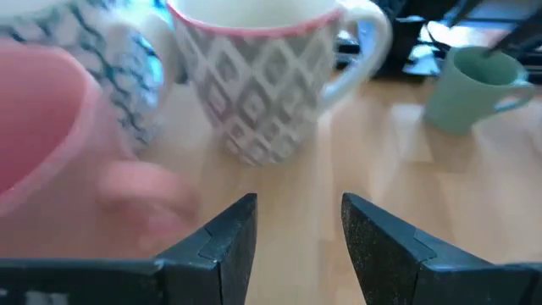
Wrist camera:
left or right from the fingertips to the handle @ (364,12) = right
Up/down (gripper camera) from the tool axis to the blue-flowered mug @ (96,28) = up
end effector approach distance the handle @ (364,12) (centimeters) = 5.0
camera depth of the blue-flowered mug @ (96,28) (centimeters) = 12.6
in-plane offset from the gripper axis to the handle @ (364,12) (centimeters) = right by 3.3; up by 7.5
